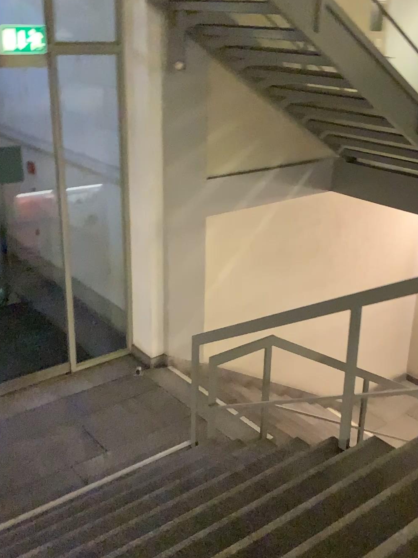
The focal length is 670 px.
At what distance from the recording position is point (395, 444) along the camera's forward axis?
11.3 feet

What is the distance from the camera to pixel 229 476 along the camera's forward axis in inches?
152

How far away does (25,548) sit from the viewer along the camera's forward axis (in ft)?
11.8

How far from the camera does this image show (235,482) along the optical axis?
367 cm

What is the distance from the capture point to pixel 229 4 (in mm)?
4340

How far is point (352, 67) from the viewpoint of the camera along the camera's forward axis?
16.1ft

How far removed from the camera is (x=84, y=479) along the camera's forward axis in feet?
16.1

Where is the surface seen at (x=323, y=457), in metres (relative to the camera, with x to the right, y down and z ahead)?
(0.62, 0.96, 3.61)

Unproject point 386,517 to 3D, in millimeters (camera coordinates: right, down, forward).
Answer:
(664, 891, 2494)

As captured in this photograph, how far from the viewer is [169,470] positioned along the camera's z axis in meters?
4.47

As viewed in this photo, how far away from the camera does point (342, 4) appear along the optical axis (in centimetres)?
462
